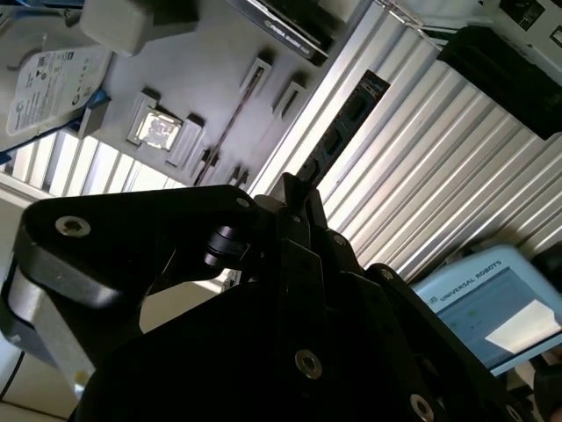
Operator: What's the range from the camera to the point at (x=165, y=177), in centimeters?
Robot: Maybe 37.8 cm.
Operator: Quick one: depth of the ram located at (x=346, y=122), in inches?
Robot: About 5.5 in from the camera.
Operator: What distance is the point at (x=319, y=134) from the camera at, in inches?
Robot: It's about 13.8 in away.
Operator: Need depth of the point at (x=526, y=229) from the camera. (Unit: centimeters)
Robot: Somewhere near 40.7 cm.
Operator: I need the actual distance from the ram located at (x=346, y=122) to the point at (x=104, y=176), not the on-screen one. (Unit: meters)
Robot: Looks like 0.325 m.
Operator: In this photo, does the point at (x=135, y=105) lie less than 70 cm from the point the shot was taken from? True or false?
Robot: True
